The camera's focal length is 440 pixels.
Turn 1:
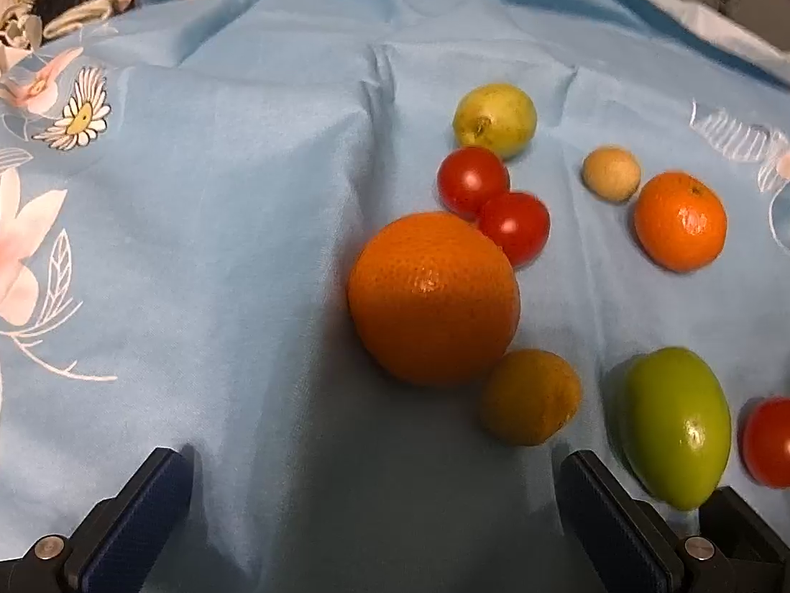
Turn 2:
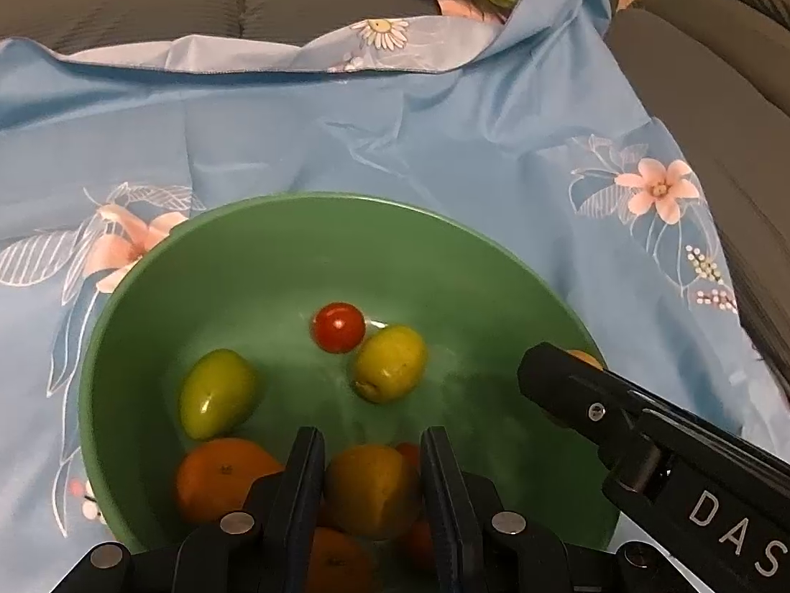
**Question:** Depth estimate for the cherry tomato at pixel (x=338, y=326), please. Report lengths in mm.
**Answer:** 235

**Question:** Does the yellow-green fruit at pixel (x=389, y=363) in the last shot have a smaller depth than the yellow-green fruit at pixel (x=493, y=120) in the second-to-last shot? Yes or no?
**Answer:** no

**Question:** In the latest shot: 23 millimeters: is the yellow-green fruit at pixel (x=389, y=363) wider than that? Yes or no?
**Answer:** yes

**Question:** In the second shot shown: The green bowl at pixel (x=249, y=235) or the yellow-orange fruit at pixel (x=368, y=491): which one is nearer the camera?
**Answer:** yellow-orange fruit

